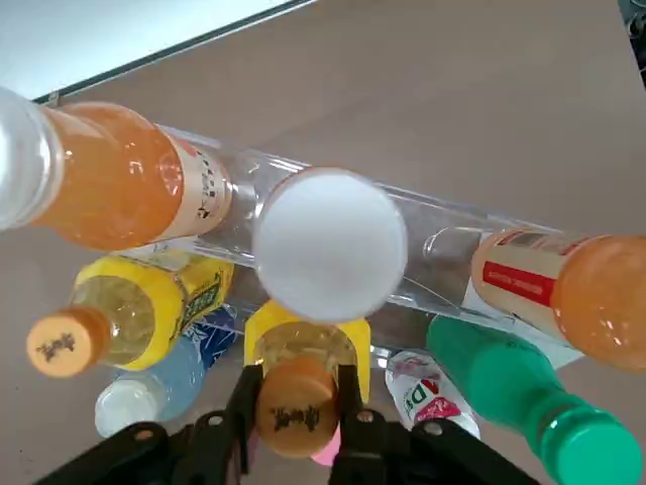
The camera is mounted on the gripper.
1. Which one is less deep in the scene, point (185, 404) or point (78, 234)?
point (78, 234)
2. Is point (548, 204) in front of point (181, 193), as seen from the camera? Answer yes or no.
No.
3. What's the camera's distance to point (243, 454), in cm? Number only.
11.9
4. Is point (502, 353) nearer the camera than point (341, 154), or is it the reverse?
point (502, 353)
5. If you measured straight from point (243, 454) to point (181, 193) with a ruler, what would you get, in cm? Number only.
11.5
6. If you stretched a string from point (78, 234) straight to point (502, 353), how long would it be, in cm? Number only.
26.4
